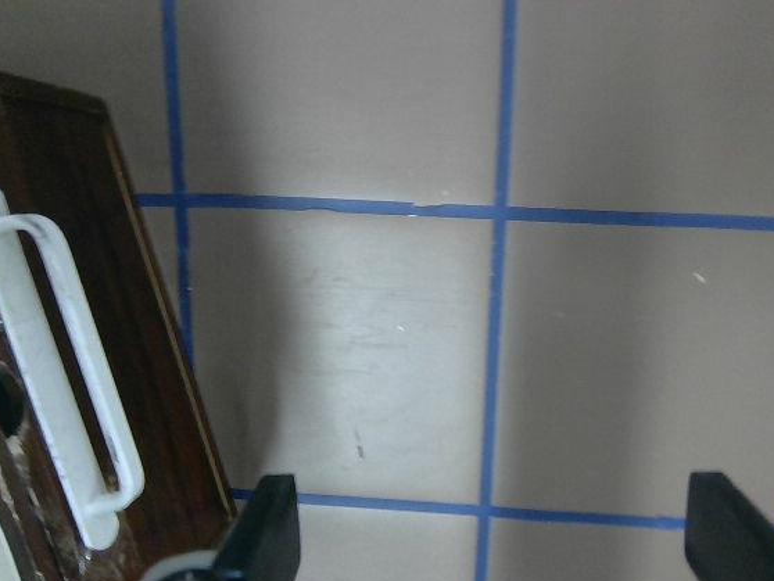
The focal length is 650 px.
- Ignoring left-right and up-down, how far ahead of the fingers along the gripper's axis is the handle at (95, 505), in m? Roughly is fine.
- 0.18 meters.
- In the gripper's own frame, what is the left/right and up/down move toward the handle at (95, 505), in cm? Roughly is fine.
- You'd move 21 centimeters to the left and 10 centimeters down.
